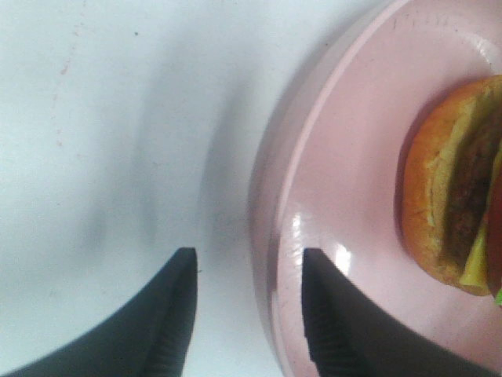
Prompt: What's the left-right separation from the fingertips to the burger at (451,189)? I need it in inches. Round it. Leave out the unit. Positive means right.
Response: +3

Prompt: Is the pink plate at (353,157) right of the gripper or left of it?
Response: right

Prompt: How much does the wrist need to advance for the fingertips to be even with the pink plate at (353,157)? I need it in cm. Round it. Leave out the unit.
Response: 6

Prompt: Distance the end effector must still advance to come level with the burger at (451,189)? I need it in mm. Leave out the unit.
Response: 49

